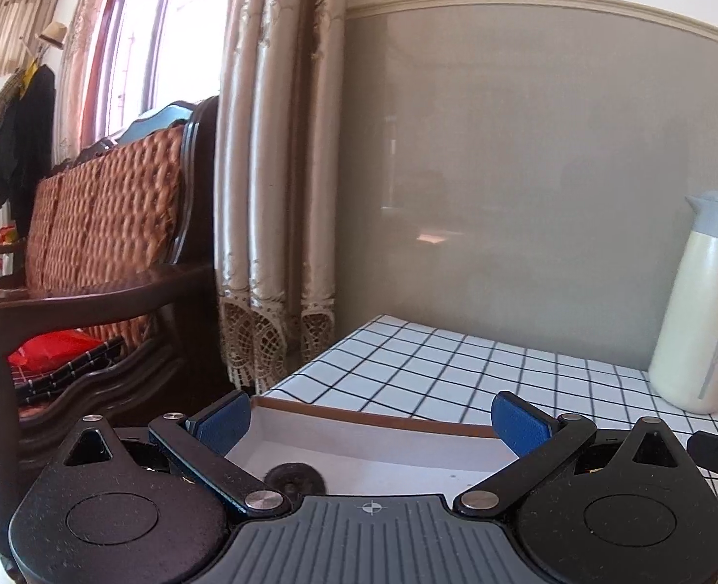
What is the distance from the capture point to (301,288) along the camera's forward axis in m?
0.60

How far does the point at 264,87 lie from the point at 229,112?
7.8 cm

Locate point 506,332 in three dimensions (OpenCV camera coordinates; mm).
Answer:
(226, 62, 535)

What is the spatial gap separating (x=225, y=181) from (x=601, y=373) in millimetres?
622

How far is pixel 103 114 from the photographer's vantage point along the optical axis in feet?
4.23

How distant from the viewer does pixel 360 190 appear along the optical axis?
605 mm

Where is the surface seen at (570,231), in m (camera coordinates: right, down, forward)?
(0.301, -0.089, 0.459)

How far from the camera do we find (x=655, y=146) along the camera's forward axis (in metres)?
0.36

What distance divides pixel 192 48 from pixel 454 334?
48.12 inches

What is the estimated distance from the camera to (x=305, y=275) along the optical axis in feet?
1.92

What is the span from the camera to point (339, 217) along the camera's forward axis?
0.63 meters

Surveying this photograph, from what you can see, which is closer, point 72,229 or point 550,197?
point 550,197

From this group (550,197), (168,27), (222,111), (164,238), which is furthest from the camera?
(168,27)

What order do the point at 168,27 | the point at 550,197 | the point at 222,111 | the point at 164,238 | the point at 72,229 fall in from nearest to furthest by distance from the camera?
the point at 550,197 < the point at 222,111 < the point at 164,238 < the point at 72,229 < the point at 168,27

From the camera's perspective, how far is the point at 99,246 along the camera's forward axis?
76.6 centimetres

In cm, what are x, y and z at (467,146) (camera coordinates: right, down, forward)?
(16.1, -22.0, 50.7)

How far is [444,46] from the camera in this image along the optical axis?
481 mm

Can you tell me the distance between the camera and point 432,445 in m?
0.26

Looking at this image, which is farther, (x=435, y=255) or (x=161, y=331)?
(x=161, y=331)

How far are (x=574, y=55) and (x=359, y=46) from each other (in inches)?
14.21

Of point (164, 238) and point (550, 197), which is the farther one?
point (164, 238)

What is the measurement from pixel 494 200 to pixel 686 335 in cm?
33.1

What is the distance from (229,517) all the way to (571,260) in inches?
20.96
